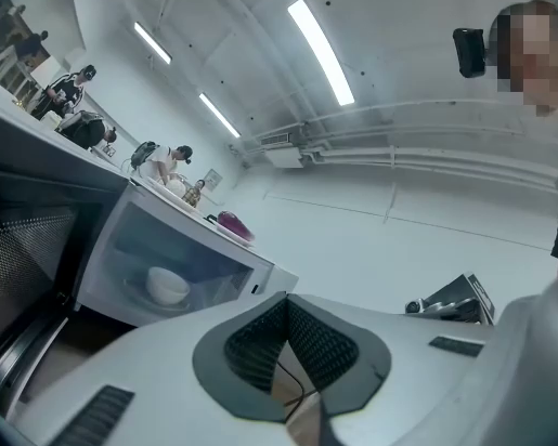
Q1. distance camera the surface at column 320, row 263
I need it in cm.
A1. 206.6 cm

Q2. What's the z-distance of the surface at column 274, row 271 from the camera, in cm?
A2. 38.3 cm

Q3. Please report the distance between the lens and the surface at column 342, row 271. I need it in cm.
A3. 185.7 cm

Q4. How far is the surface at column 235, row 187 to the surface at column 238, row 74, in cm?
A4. 276.2 cm

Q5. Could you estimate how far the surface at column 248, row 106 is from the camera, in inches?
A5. 116.5 in

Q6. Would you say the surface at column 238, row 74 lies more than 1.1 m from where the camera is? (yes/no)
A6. yes

